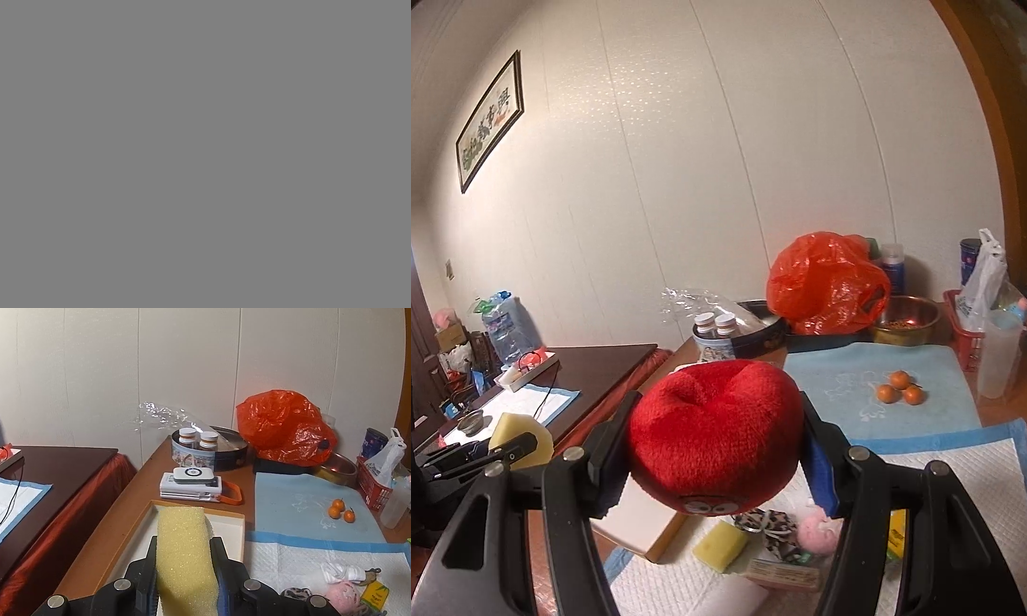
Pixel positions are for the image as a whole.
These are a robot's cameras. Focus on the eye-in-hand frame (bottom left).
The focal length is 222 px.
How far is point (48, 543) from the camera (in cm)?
52.1
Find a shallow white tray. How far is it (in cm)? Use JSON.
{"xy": [227, 529], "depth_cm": 45.9}
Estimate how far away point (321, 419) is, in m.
0.543
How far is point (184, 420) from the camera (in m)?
0.758
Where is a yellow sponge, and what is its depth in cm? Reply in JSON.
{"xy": [184, 562], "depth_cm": 9.1}
